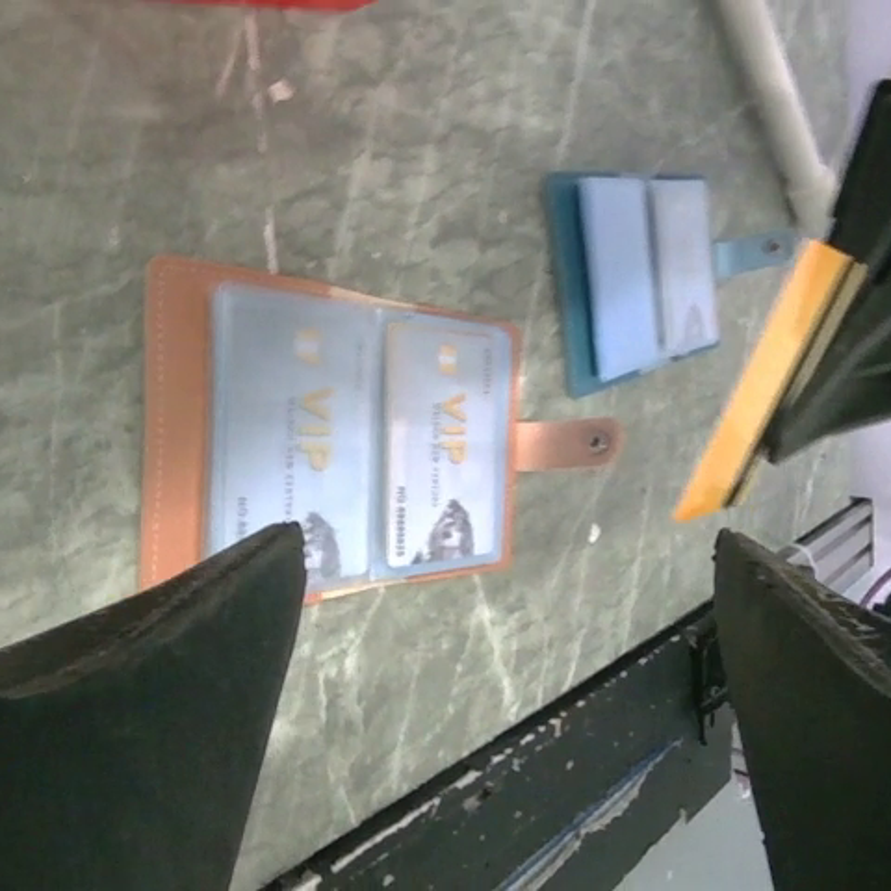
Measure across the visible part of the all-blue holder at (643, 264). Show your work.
Actual span ≈ 9.8 cm
Edge pixels: (666, 177), (687, 357)
Span in pixels = √((687 - 666)² + (357 - 177)²) = 181 px
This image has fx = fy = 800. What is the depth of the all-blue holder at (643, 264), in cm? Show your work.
Depth = focal length · actual span / span in pixels = 800 · 9.8 / 181 = 43.3 cm
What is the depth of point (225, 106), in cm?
23.8
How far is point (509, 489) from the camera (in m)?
0.344
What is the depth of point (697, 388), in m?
0.490
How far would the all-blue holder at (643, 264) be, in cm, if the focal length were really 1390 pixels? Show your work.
Depth = focal length · actual span / span in pixels = 1390 · 9.8 / 181 = 75.3 cm
